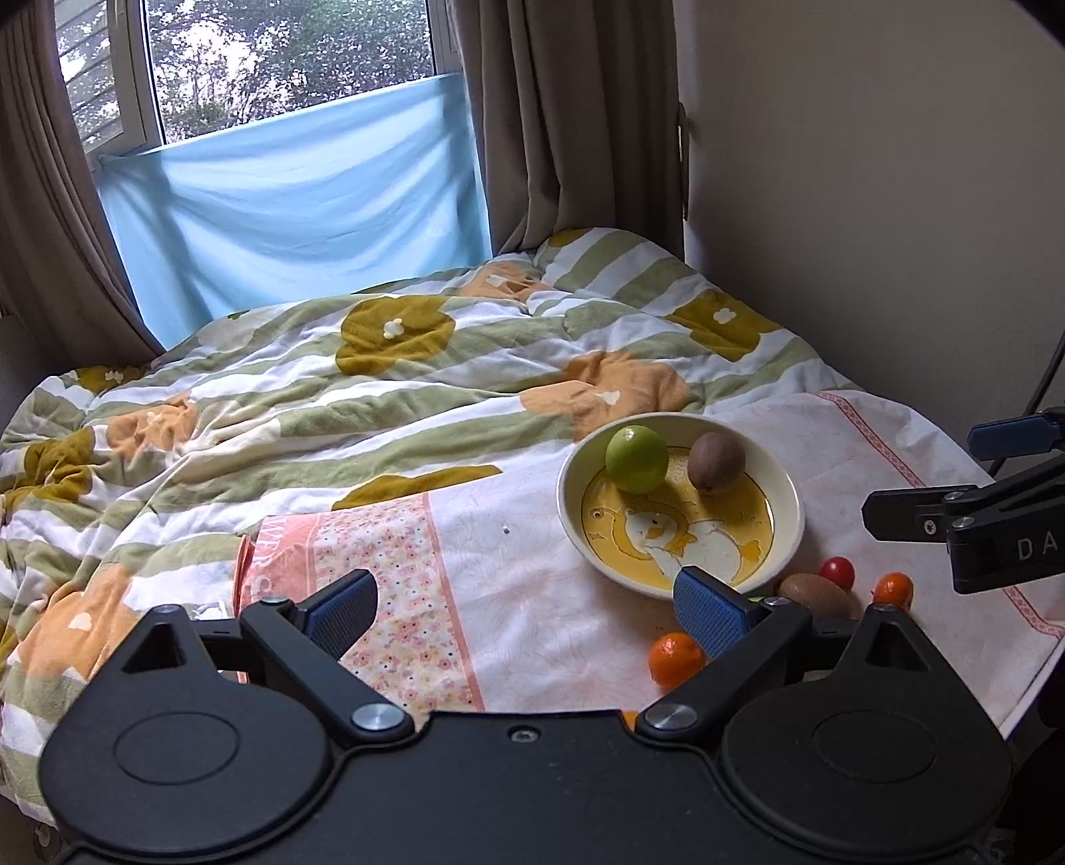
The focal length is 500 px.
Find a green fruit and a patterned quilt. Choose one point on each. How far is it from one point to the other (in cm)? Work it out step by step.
Green fruit: pixel (638, 454), depth ≈ 38.9 cm
Patterned quilt: pixel (138, 482), depth ≈ 76.1 cm
Offset in the image plane ≈ 85.4 cm
Depth offset = 76.1 - 38.9 = 37.2 cm
Distance = sqrt(offset in the image plane^2 + depth offset^2) = sqrt(85.4^2 + 37.2^2) = 93.2 cm
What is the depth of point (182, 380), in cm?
100.3
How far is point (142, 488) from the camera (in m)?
0.748
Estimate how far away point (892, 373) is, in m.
0.852
